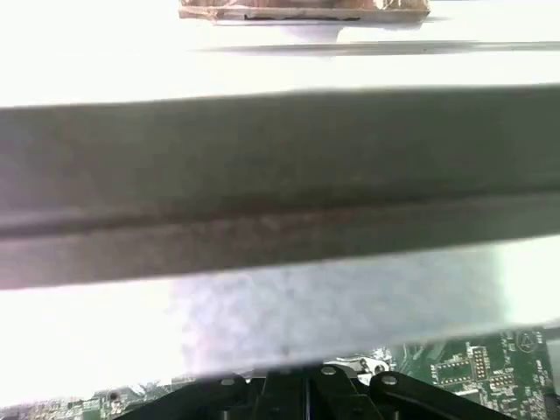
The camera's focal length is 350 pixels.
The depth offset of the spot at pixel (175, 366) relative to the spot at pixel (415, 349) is -0.08m.
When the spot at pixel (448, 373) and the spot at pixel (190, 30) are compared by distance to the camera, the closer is the spot at pixel (448, 373).
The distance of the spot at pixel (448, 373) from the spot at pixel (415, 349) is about 0.02m.
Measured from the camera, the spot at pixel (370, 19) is 0.22m away.
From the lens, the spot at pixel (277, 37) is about 0.21m away.
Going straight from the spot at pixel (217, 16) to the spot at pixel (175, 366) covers 0.20m.
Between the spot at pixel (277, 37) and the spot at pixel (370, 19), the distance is 0.06m.
